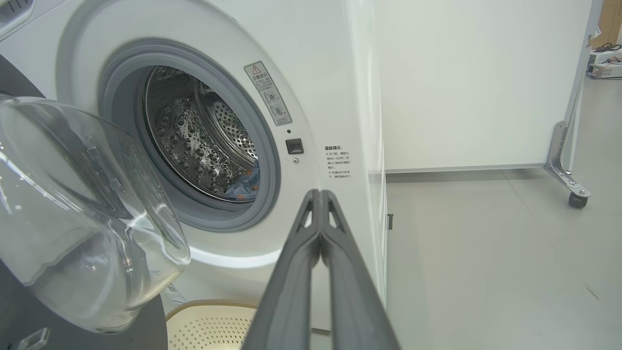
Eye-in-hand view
**Question:** Say the depth of pixel [430, 266].
**Answer:** Estimated at 61.3 cm.

**Question:** Does pixel [207, 260] lie farther from the camera than pixel [110, 101]?
**Answer:** yes

**Question:** What's the z-distance of pixel [354, 172] from the camera?
**Answer:** Looks like 28.4 cm.

**Question:** From where this photo was taken, how far away is pixel [202, 204]?
**Answer:** It's roughly 47.7 cm from the lens.

**Question:** What's the depth of pixel [511, 313] in this frame?
**Answer:** I'd say 47.7 cm.

**Question:** What is the distance between the camera and pixel [181, 323]?
**Answer:** Pixel [181, 323] sits about 47.9 cm away.

